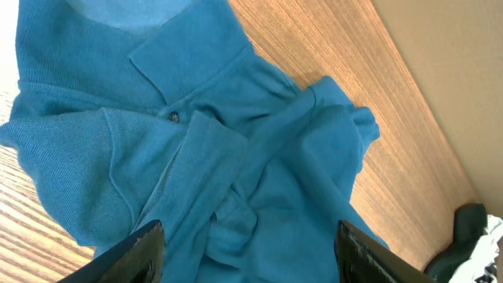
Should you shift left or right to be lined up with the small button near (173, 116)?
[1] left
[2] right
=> [1] left
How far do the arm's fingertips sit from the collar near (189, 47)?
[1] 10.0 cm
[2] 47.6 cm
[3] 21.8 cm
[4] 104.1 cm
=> [3] 21.8 cm
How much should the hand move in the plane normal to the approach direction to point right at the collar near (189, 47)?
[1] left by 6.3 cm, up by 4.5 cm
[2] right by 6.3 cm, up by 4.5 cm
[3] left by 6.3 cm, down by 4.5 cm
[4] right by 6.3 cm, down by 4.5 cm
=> [1] left by 6.3 cm, up by 4.5 cm
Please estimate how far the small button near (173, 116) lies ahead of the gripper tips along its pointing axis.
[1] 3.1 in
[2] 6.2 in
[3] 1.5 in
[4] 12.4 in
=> [2] 6.2 in
